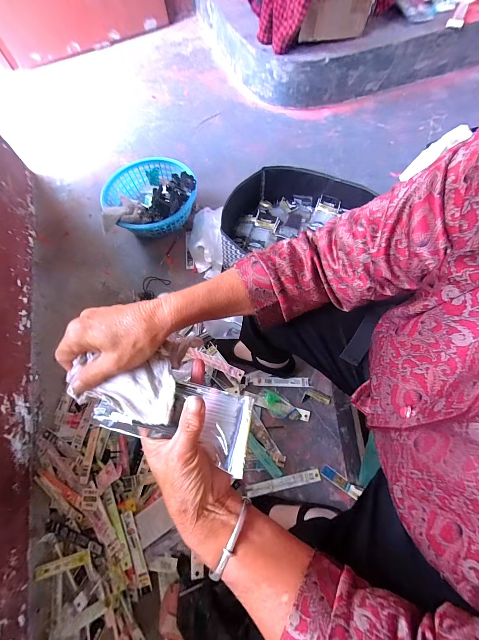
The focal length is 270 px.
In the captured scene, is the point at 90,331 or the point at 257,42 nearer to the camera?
the point at 90,331

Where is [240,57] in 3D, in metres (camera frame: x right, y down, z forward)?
(0.003, -1.262, 1.311)

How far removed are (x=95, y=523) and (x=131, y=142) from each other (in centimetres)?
143.7

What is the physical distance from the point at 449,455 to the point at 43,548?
90.3 centimetres

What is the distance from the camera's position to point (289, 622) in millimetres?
192

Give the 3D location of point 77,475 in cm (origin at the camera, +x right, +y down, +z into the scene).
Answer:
(-40.7, 38.8, 68.2)

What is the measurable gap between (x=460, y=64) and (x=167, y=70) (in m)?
1.487

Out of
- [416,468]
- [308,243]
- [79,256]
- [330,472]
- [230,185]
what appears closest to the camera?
[416,468]

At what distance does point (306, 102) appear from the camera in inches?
48.51

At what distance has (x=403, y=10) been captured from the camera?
1.265 meters

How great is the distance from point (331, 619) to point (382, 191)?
123.2cm

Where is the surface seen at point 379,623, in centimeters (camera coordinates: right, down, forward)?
(9.8, 21.2, 19.1)

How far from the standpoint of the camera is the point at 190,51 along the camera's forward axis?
1.526 metres

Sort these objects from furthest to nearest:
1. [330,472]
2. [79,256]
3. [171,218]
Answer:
[79,256]
[171,218]
[330,472]

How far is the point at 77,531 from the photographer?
0.643 meters

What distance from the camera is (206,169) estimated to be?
46.16 inches

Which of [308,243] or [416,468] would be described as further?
[308,243]

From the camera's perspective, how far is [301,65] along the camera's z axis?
113.1 cm

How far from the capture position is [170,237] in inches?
39.84

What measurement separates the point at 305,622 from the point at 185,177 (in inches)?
40.40

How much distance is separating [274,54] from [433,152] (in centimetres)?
80.7

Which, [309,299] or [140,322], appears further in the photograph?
[309,299]

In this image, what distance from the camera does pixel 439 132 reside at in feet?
3.914
